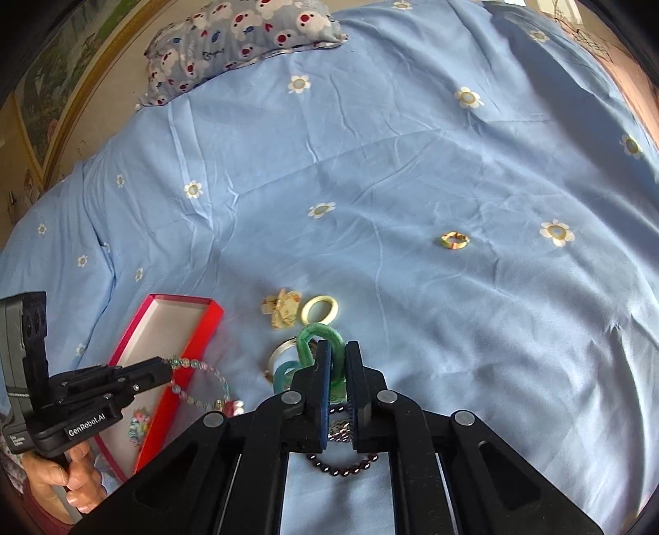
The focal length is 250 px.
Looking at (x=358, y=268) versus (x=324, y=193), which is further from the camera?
(x=324, y=193)

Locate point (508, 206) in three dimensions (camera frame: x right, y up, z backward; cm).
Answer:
(21.9, 9.6, -25.6)

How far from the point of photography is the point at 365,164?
391 millimetres

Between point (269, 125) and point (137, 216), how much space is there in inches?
18.44

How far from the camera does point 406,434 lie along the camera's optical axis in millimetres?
61

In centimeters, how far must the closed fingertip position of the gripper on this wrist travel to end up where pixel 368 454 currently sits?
8.7

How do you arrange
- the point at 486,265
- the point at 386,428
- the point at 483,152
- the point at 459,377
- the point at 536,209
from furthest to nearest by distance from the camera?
the point at 483,152 → the point at 536,209 → the point at 486,265 → the point at 459,377 → the point at 386,428

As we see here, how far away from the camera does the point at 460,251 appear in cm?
22.5

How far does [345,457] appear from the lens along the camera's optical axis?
150 mm

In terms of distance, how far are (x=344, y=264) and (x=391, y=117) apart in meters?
0.300

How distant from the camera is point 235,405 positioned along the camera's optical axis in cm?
20.7

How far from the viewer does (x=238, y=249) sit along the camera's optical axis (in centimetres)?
40.9

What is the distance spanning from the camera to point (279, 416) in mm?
70

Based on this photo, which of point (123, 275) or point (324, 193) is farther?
point (123, 275)

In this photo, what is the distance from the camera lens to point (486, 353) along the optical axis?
0.159 m

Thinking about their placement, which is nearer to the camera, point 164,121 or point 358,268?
point 358,268

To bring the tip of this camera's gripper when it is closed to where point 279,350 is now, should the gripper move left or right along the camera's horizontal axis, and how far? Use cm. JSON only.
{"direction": "left", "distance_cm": 5.4}

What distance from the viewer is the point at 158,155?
1.490 ft

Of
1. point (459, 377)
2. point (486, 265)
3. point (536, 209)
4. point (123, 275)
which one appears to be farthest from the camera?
point (123, 275)

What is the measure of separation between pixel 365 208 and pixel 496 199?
18.5cm

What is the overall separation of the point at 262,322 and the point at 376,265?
0.143 metres

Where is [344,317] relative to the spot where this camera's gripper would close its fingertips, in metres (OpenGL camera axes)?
(0.008, 0.004, -0.107)

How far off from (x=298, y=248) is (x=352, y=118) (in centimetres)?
27.1

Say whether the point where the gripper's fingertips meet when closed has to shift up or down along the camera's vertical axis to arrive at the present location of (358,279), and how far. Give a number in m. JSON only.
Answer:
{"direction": "up", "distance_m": 0.040}

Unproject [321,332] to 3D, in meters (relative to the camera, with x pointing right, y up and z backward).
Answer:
(-0.007, -0.027, -0.136)

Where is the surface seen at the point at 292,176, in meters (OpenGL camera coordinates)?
(-0.081, 0.202, -0.449)

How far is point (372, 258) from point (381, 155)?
0.722 feet
